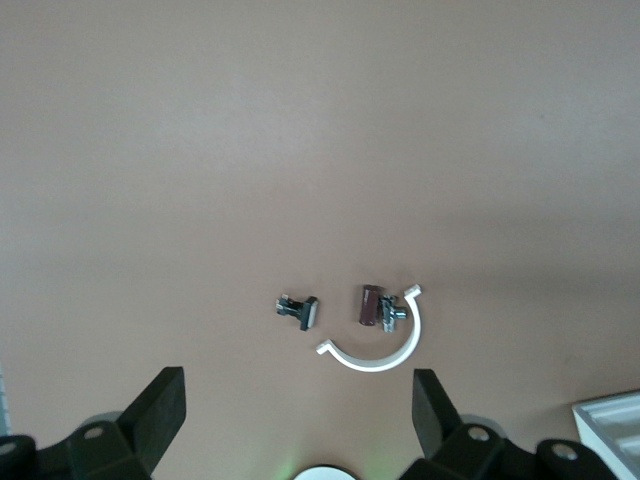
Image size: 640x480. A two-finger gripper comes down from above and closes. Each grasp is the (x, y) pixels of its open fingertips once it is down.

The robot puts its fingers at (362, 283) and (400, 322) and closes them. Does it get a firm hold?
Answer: Yes

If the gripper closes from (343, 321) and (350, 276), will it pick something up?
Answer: No

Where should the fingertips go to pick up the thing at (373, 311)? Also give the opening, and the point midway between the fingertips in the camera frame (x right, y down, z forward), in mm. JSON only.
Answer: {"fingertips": [[357, 288], [399, 323]], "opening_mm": 90, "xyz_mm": [90, 100, 630]}

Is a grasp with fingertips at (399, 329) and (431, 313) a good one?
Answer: Yes

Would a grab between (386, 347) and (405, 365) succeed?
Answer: Yes

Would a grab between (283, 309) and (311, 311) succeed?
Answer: No

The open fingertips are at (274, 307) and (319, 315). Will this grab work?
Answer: Yes

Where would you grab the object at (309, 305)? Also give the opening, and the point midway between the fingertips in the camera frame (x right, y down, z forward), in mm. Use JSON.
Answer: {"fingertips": [[271, 308], [323, 312]], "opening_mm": 89, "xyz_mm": [-43, 111, 648]}

